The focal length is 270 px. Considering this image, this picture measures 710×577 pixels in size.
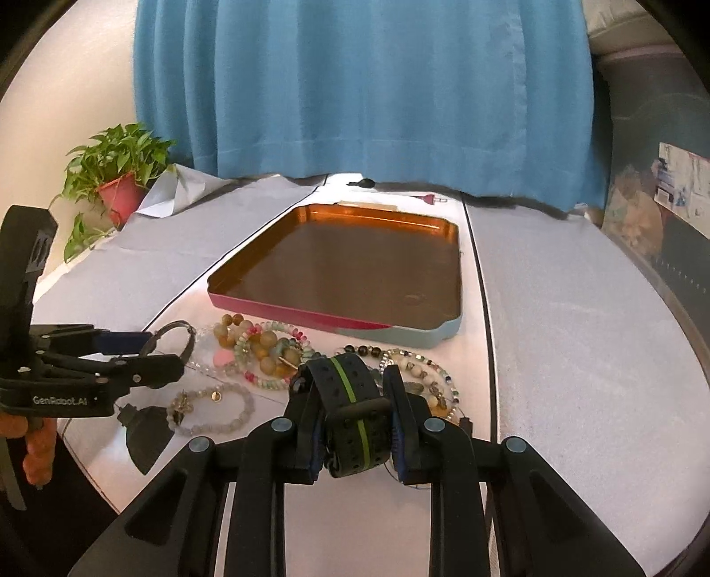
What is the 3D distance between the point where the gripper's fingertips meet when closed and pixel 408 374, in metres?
0.065

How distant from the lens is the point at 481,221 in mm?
422

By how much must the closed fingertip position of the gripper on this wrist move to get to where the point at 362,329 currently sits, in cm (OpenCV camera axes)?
(0.4, -1.4, 7.5)

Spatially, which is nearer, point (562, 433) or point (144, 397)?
point (562, 433)

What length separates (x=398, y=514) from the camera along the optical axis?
0.355 ft

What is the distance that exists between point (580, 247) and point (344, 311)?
429 mm

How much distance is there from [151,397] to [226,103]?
681 millimetres

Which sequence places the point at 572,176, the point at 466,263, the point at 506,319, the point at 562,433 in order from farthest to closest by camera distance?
the point at 572,176, the point at 466,263, the point at 506,319, the point at 562,433

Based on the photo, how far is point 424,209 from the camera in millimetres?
462

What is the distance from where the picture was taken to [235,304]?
237mm

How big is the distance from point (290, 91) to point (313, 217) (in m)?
0.342

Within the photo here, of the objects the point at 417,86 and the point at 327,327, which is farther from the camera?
the point at 417,86

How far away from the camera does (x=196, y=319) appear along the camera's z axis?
0.770ft

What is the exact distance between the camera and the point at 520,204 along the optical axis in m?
0.517

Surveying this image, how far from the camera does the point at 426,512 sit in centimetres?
10.7

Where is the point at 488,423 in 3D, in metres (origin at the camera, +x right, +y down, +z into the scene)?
(0.085, 0.079, 0.147)

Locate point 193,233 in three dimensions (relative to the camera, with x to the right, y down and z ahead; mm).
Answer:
(-293, -120, 421)

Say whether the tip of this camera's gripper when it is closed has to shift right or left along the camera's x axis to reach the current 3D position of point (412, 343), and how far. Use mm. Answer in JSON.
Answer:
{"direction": "right", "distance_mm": 41}

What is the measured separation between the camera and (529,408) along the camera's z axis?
150 millimetres

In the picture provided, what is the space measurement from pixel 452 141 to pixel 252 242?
1.337 ft

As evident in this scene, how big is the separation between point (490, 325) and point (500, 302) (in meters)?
0.042

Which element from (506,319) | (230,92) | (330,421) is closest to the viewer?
(330,421)

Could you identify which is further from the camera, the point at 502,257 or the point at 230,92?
the point at 230,92

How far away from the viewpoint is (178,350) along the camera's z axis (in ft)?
0.659

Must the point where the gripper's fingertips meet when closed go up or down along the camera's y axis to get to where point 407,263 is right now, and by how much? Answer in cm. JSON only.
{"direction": "up", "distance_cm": 7.9}

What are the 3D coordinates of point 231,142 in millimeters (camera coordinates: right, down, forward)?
(-322, -409, 572)

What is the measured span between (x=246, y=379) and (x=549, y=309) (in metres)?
0.288
